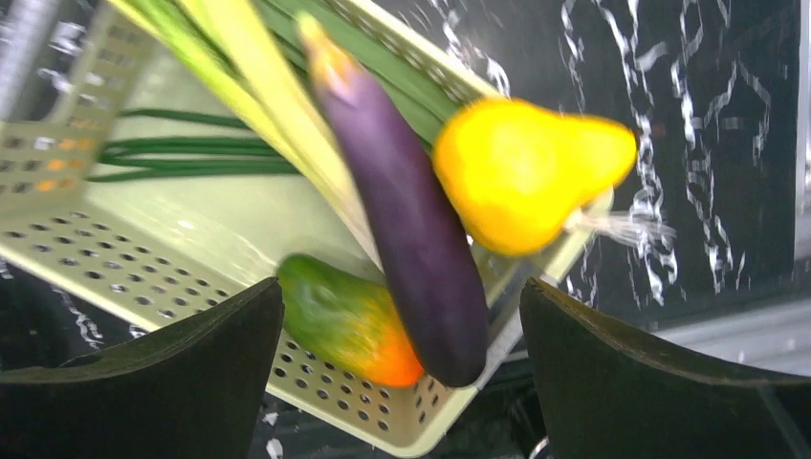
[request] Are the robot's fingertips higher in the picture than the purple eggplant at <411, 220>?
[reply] no
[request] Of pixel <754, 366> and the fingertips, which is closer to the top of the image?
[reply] the fingertips
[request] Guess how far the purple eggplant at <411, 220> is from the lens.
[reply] 197 mm
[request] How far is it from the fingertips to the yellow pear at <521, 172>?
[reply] 68 mm
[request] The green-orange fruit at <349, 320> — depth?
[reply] 264 mm
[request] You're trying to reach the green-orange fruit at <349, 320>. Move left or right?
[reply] left
